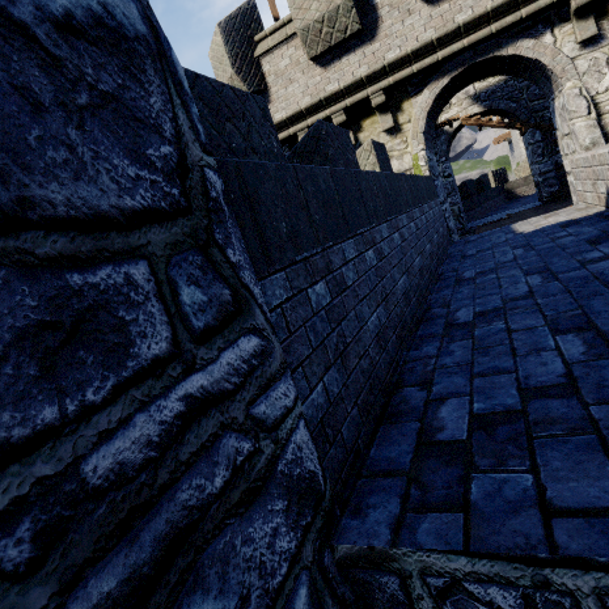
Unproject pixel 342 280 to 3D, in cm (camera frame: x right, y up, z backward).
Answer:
(24, 16, -283)

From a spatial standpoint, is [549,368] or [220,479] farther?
[549,368]

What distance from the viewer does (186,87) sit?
1660 millimetres

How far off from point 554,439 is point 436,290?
407cm

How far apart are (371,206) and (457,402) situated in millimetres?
2108

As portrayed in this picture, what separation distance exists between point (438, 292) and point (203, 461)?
16.4ft

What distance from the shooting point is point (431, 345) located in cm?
380

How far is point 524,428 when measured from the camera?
2210 mm

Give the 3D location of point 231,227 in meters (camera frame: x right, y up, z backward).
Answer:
(-0.31, 0.31, -1.69)

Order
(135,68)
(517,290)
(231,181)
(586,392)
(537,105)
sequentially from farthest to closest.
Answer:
(537,105) → (517,290) → (586,392) → (231,181) → (135,68)

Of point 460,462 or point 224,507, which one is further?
point 460,462

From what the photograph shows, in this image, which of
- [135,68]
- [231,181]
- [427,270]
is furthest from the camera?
[427,270]

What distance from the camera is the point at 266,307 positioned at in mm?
1820

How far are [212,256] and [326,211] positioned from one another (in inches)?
59.9

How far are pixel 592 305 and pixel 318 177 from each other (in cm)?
241

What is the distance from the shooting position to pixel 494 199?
23.9 m

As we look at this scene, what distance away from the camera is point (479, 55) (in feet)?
31.3

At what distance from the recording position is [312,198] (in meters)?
2.69

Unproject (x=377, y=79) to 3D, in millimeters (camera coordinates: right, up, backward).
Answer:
(1657, 5267, -10036)

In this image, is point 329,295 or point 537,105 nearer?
point 329,295

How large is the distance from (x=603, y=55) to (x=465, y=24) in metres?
2.72

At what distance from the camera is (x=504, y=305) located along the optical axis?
4.34 metres

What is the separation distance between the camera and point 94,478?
0.90 meters
